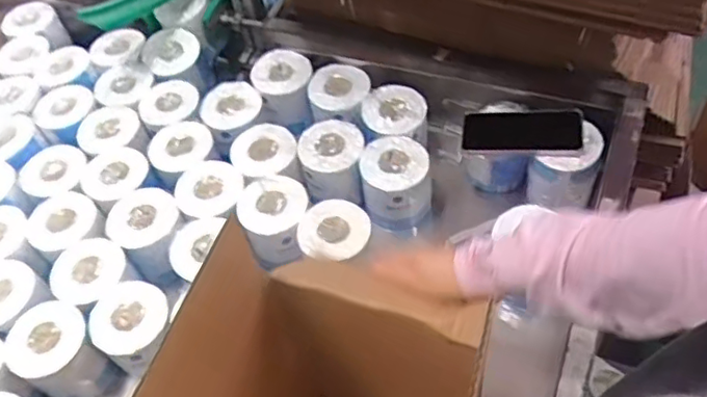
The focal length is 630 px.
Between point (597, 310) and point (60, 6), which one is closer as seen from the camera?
point (597, 310)

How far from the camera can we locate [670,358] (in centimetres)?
30.2

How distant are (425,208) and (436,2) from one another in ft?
1.006

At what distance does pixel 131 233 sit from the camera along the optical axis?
34.39 inches

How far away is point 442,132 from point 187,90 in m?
0.441

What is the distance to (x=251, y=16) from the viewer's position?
44.69 inches

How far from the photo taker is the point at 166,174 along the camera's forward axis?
964 millimetres

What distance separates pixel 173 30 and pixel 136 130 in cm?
21.3

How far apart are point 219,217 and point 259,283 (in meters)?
0.362

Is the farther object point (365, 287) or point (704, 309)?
point (365, 287)

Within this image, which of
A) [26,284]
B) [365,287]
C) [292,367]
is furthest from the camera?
[26,284]

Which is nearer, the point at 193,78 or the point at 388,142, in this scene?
the point at 388,142

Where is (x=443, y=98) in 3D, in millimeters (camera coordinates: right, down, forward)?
(148, -166, 1032)

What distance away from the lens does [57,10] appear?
1.214m

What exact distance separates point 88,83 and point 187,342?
74.8 cm

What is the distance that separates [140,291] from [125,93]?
39.8 centimetres

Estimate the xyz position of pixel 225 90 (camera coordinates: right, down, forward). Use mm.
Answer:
(-214, -180, 1045)

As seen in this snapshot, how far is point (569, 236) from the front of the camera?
48.9 cm

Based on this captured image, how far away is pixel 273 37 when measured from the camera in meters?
1.066

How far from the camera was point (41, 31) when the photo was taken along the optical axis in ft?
3.766

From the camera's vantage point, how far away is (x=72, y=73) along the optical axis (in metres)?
1.085

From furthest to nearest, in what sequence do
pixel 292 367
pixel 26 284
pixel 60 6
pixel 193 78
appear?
pixel 60 6
pixel 193 78
pixel 26 284
pixel 292 367

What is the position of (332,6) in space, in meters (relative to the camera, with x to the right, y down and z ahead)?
(-0.036, -0.324, 1.056)
